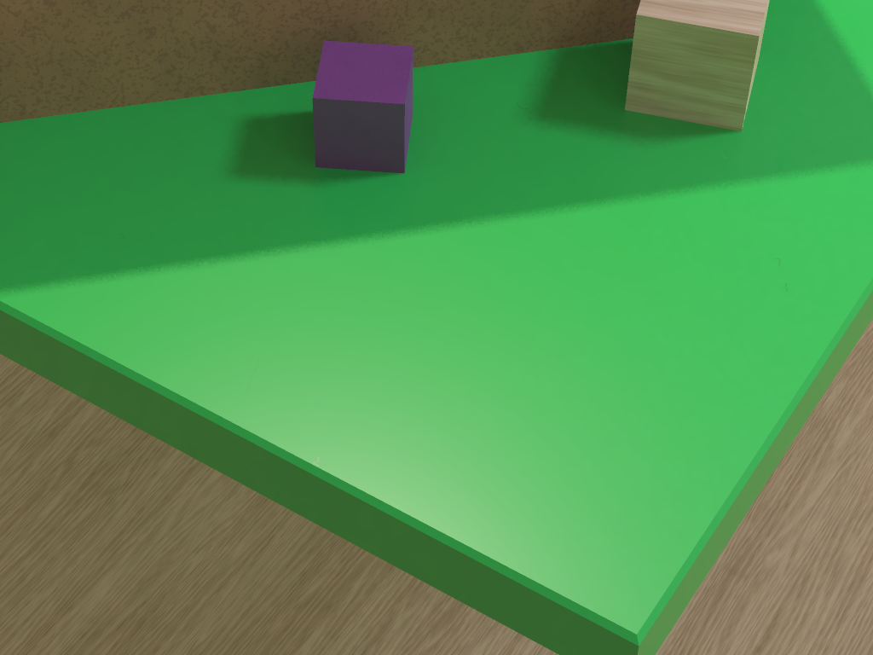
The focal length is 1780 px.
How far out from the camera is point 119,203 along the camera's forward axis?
0.645m

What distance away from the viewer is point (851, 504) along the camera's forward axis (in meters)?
1.408

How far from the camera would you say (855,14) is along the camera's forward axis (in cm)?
72.9

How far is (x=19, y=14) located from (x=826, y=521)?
3.023ft

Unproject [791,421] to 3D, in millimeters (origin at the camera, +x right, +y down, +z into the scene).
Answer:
(118, 31, 591)

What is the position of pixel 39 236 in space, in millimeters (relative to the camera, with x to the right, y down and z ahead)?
(-141, -32, 633)

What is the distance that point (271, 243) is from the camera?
2.074ft

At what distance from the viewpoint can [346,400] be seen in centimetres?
58.3

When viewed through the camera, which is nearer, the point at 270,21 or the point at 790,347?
the point at 790,347

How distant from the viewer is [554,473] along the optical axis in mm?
563

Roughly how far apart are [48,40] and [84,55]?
1.5 cm

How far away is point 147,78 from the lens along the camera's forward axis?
675mm

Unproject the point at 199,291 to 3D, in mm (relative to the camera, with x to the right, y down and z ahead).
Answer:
(-82, -13, 616)

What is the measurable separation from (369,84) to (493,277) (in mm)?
85

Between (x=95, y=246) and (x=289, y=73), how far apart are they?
0.111 m

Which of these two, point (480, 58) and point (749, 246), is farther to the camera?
point (480, 58)

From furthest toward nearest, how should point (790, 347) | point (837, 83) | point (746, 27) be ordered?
point (837, 83) → point (746, 27) → point (790, 347)

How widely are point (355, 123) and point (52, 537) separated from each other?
2.670 feet

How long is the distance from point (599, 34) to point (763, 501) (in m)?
0.768

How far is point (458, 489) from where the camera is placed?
1.832ft

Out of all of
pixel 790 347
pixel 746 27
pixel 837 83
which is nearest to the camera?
pixel 790 347

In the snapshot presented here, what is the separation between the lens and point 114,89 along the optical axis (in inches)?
26.58
